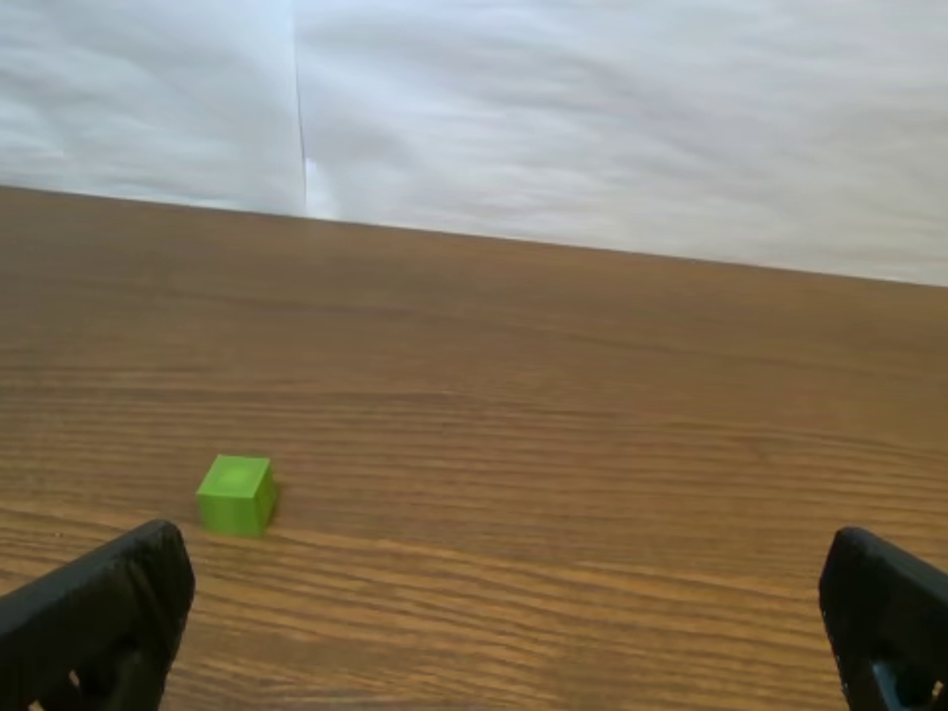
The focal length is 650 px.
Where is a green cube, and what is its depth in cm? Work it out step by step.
Pixel: (239, 490)
Endpoints: (196, 493), (277, 498)
Apparent size = √((277 - 196)² + (498 - 493)²) = 81 px
True size ≈ 3.7 cm
Distance = focal length · true size / apparent size = 650 · 3.7 / 81 = 29.7 cm
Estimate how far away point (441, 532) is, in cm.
32.1
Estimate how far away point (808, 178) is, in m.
0.580
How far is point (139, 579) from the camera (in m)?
0.085
